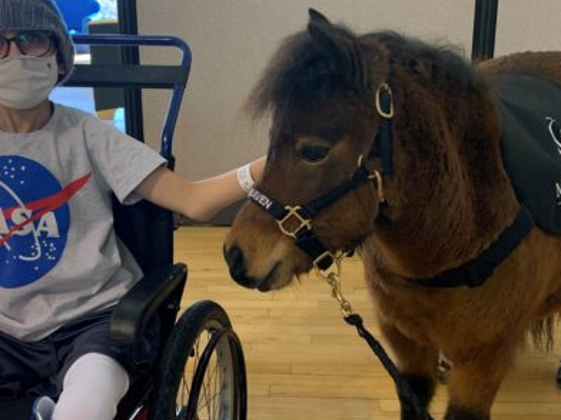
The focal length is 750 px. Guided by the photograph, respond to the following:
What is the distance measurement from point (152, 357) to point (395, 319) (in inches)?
20.6

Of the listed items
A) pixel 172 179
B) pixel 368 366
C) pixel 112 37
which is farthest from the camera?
pixel 368 366

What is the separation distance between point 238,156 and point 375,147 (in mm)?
2252

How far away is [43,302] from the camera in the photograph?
1.38 metres

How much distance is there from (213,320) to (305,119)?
0.47 metres

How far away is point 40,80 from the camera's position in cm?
139

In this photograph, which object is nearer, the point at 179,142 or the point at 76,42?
the point at 76,42

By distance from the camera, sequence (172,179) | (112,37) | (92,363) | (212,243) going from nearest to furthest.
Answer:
(92,363)
(172,179)
(112,37)
(212,243)

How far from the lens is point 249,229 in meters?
1.27

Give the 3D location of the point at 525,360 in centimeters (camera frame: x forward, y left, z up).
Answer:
(241, -78, -48)

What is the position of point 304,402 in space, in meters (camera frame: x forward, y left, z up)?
(2.16, -0.07, -0.56)

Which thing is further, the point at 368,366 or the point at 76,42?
the point at 368,366

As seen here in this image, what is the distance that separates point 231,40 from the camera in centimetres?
331

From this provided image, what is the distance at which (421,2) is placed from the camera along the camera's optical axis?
10.8ft

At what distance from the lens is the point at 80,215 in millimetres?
1427

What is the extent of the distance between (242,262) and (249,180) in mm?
189

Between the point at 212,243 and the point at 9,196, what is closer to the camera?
the point at 9,196

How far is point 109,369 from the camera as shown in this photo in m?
1.21

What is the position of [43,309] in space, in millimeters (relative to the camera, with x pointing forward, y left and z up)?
(1380, 446, -187)

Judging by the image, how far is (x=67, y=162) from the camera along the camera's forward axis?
1.43 m

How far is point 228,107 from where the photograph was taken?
11.1 feet

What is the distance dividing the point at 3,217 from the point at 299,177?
58 cm

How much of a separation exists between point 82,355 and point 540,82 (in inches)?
48.9
